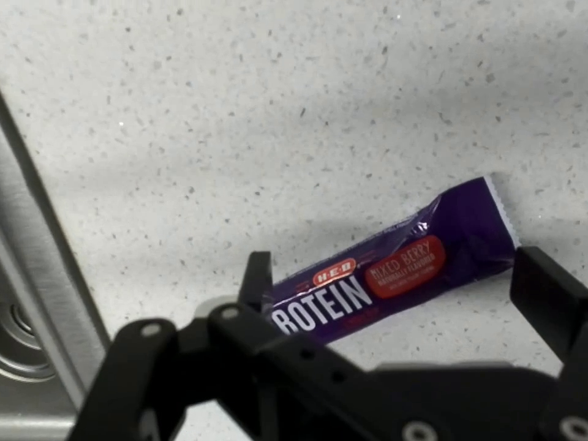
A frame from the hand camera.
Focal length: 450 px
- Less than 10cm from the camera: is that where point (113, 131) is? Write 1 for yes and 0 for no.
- 0
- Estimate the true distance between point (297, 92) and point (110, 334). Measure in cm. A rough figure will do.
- Around 18cm.
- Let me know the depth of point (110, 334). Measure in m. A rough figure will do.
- Looks like 0.26m.
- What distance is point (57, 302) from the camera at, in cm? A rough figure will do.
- Around 25cm.
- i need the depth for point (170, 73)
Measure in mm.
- The depth is 185mm.
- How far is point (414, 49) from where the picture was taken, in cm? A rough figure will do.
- About 17cm.
